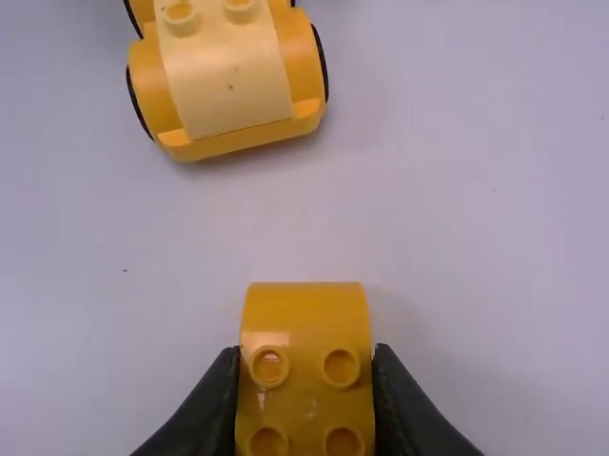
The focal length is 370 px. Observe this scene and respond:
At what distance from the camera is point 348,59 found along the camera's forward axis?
14.8 centimetres

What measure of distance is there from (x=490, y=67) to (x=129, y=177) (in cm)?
14.2

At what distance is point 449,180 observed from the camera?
0.13 metres

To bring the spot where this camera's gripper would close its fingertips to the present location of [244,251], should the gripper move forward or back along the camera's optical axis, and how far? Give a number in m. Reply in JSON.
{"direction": "forward", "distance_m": 0.025}

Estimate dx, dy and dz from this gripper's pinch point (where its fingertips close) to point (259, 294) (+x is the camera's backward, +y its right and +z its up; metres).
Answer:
(-0.002, -0.013, 0.019)

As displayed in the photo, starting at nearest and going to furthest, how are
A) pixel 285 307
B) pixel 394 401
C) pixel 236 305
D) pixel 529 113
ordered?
1. pixel 394 401
2. pixel 285 307
3. pixel 236 305
4. pixel 529 113

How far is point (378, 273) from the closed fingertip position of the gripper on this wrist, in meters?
0.04

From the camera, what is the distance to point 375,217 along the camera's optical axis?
123mm

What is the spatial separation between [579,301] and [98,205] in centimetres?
15.8

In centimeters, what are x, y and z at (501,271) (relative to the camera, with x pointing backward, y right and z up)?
(-11.5, 6.1, -1.2)

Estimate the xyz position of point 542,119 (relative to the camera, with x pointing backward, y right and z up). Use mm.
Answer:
(-135, 87, 41)

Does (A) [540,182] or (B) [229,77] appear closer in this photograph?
(B) [229,77]

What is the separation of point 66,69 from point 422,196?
0.15 m

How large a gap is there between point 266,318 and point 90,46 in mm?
143

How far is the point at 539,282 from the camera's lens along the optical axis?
0.373 feet

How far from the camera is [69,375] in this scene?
108 mm

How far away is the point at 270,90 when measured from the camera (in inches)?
4.18

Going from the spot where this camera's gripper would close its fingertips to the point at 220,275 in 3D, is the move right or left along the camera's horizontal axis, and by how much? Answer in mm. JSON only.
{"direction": "left", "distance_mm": 28}

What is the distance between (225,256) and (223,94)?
49mm

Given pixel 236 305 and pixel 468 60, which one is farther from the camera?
pixel 468 60

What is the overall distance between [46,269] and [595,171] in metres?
0.19

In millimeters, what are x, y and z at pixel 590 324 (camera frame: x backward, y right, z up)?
(-109, 84, -27)

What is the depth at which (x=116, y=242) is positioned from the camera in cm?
12.3

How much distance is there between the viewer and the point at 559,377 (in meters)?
0.10

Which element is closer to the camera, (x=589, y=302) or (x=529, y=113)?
(x=589, y=302)

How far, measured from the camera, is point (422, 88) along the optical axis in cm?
14.1

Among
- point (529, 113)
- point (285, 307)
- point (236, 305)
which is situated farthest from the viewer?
point (529, 113)
